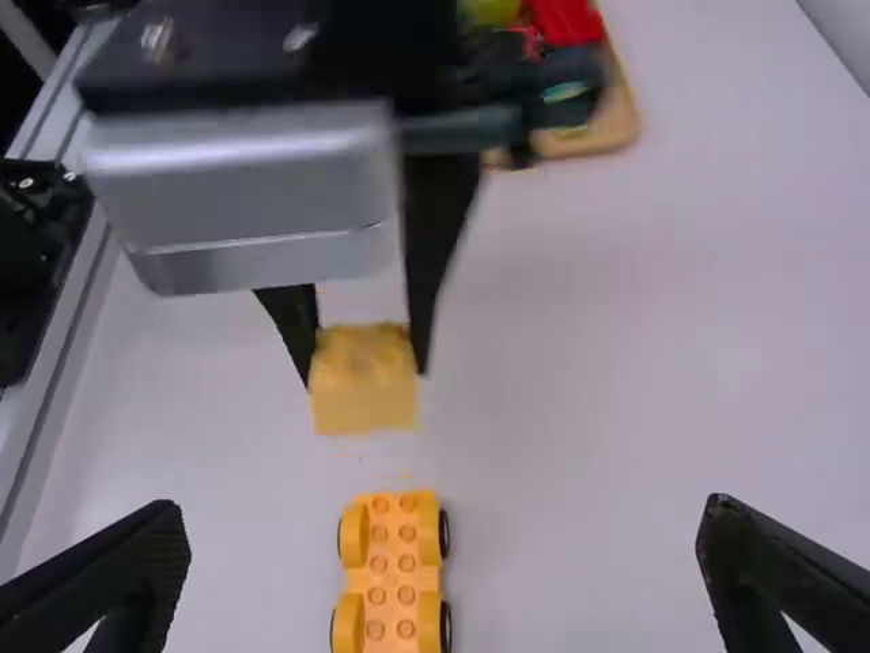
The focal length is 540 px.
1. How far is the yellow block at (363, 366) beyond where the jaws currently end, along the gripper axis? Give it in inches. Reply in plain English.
About 3.0 inches.
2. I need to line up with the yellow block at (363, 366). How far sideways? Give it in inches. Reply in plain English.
Close to 0.9 inches to the left.
